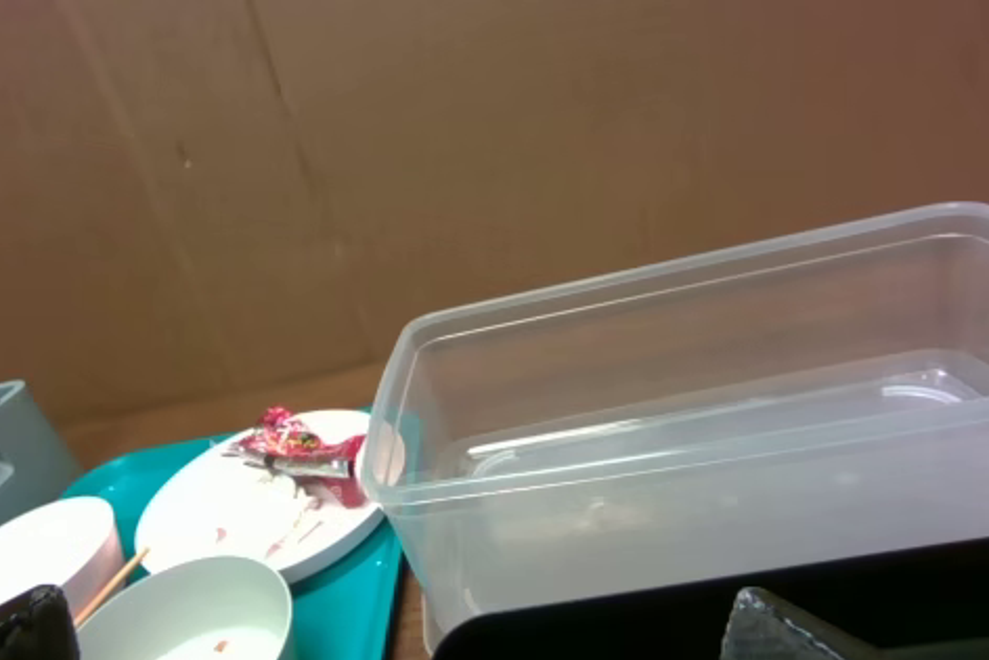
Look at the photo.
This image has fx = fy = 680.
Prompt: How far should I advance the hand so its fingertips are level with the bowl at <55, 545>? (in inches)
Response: Something like 11.6 in.

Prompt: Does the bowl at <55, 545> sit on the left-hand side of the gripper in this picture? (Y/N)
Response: Y

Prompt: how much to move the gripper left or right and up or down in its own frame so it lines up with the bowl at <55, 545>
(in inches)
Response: You'd move 9.1 in to the left and 8.8 in down.

